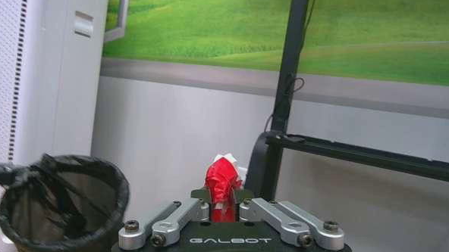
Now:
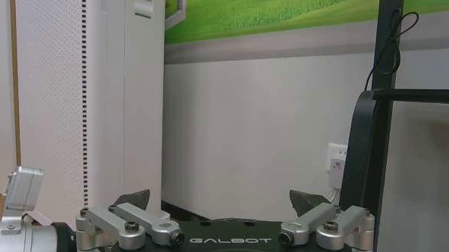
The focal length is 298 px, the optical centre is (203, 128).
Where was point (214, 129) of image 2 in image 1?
[141, 142]
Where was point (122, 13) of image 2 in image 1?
[62, 30]
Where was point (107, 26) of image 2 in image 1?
[45, 42]
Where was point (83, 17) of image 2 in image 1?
[21, 31]
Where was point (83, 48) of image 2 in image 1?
[18, 61]
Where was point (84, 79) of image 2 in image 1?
[16, 91]
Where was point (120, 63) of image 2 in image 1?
[55, 77]
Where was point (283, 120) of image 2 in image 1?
[202, 142]
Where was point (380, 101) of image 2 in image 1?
[272, 146]
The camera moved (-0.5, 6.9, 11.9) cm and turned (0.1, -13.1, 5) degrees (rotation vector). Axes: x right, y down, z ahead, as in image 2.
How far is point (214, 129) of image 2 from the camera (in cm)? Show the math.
In image 1: (141, 142)
Lens distortion: small
With the camera's turn undone = (141, 142) rotated by (-0.1, 13.1, -5) degrees = (211, 145)
Parallax in y = 145 - 129 = 16 px
Pixels from centre = 145 - 128 = 17 px
Depth = (focal length * move down - pixels from centre * move ahead) / parallax = (298 * 6.9 - 17 * 11.9) / 16 = (2056.2 - 202.3) / 16 = 1853.9 / 16 = 115.9 cm
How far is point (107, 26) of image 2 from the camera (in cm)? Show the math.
In image 1: (45, 42)
Lens distortion: small
With the camera's turn undone = (45, 42) rotated by (-0.1, 13.1, -5) degrees = (118, 60)
Parallax in y = 60 - 26 = 34 px
Pixels from centre = 60 - 128 = -68 px
Depth = (focal length * move down - pixels from centre * move ahead) / parallax = (298 * 6.9 - (-68) * 11.9) / 34 = (2056.2 - (-809.2)) / 34 = 2865.4 / 34 = 84.3 cm
